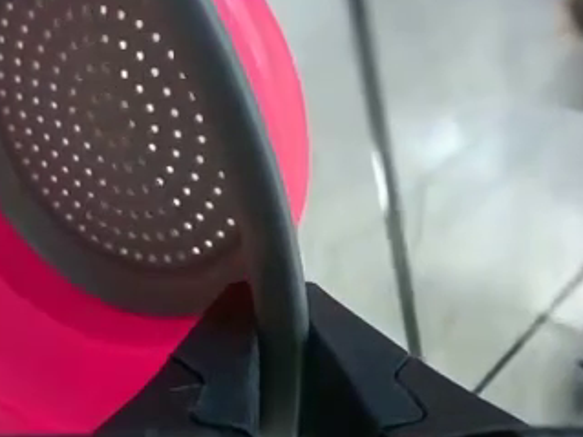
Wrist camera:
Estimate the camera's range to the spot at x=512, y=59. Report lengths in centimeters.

221.7 centimeters.

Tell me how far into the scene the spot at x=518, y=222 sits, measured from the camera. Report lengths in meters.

2.550 meters.

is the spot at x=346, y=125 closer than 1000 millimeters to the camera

No.

